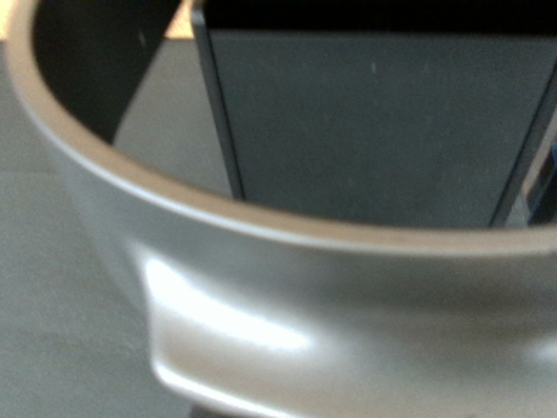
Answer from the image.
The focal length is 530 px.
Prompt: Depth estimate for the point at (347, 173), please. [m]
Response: Looks like 0.220 m.

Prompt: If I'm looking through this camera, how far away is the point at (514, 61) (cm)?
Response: The depth is 16.8 cm.

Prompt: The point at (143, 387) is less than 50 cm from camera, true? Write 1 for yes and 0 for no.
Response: 1

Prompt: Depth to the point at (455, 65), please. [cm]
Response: Estimated at 17.1 cm.

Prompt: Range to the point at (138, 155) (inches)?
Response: Depth: 17.8 in.

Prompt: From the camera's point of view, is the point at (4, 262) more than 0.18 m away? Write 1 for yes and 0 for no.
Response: 1

